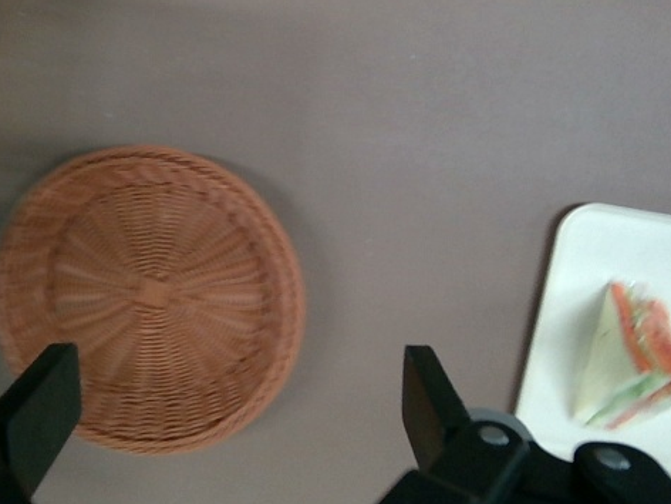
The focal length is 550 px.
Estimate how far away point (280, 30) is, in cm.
53.2
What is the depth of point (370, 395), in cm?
56.6
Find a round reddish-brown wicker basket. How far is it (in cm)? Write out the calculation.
Location: (142, 256)
Endpoints: (37, 186), (264, 408)
Span in the image = sqrt((264 - 37)**2 + (408 - 186)**2) = 318 px
Physical span ~ 29.1 cm
Depth = focal length * physical span / span in the image = 550 * 29.1 / 318 = 50.3 cm
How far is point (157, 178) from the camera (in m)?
0.520
